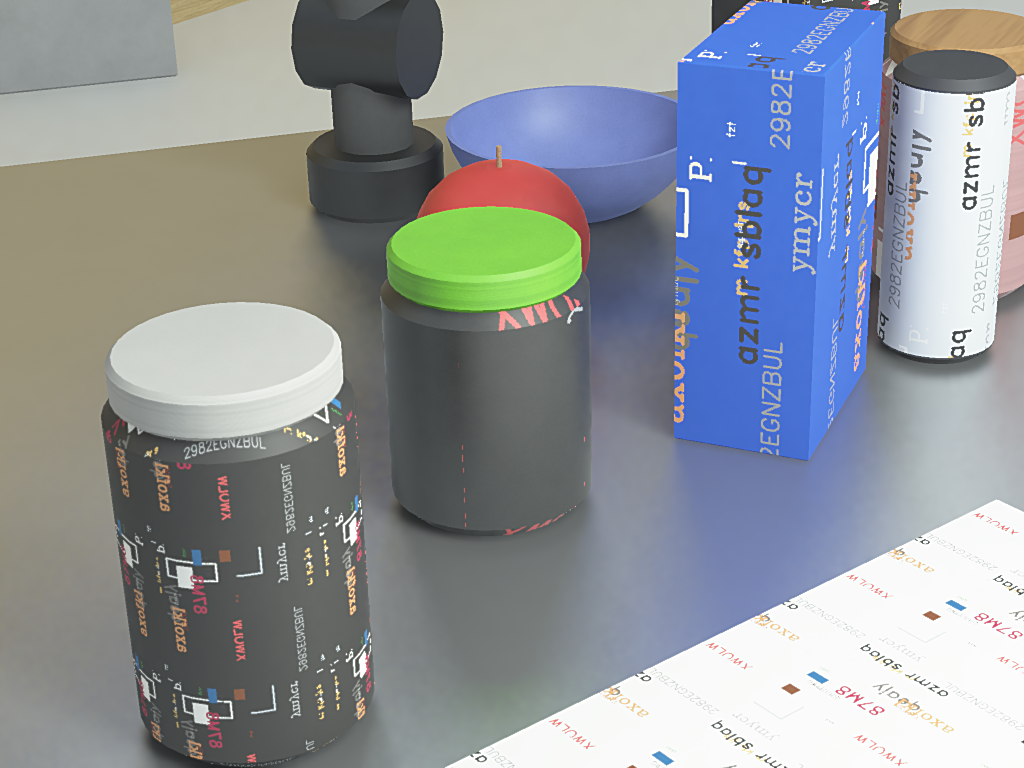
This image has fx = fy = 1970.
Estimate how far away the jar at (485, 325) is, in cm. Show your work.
Real span ≈ 12.9 cm
Edges: (483, 207), (490, 535)
Span in pixels = √((490 − 483)² + (535 − 207)²) = 328 px
Distance from the camera = focal length × real span ÷ span in pixels = 1970 × 12.9 ÷ 328 = 77.5 cm
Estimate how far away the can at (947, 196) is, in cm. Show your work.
Real span ≈ 14.0 cm
Edges: (937, 363), (956, 50)
Span in pixels = √((956 − 937)² + (363 − 50)²) = 314 px
Distance from the camera = focal length × real span ÷ span in pixels = 1970 × 14.0 ÷ 314 = 87.8 cm
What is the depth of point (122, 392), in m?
0.59
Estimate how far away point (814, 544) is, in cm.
75.9
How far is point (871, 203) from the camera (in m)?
0.85
